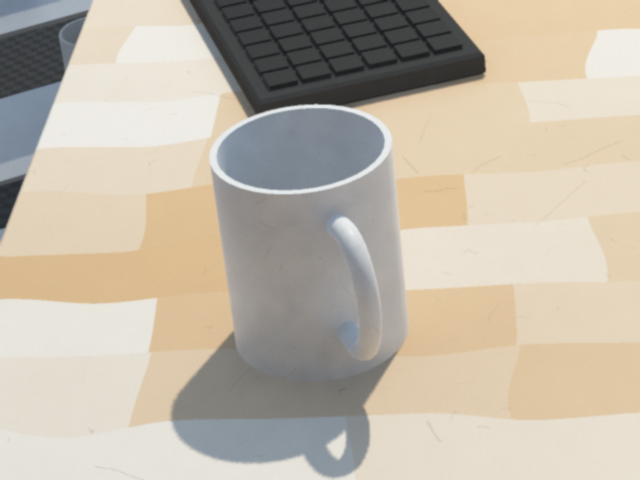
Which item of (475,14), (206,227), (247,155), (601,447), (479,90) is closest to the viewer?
(601,447)

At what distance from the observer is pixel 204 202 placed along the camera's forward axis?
1075 mm

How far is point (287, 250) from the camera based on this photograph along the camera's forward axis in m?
0.895

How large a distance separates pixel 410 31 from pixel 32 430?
377mm

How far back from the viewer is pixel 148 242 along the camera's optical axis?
104.6 cm

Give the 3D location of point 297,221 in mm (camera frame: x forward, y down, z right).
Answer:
(886, -8, -9)

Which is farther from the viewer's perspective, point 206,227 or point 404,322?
point 206,227

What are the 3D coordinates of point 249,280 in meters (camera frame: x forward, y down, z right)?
(0.914, 0.018, -0.031)

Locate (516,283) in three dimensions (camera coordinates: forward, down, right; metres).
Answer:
(0.981, 0.020, 0.092)

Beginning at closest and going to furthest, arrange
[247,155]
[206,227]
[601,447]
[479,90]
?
1. [601,447]
2. [247,155]
3. [206,227]
4. [479,90]

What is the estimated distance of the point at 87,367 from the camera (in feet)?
3.137

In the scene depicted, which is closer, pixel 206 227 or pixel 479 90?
pixel 206 227

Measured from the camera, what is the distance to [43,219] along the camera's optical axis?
42.38 inches

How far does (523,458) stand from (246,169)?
7.37 inches

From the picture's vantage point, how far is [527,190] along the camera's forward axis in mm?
1053

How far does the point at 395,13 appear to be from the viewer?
120.8cm

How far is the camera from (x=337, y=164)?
0.956 m

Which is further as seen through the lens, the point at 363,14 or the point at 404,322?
the point at 363,14

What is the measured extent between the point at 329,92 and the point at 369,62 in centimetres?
3.0

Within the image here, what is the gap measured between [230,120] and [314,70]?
0.176 ft

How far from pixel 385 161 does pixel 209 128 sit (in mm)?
262

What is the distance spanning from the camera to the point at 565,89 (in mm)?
1142

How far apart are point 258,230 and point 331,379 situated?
80 millimetres
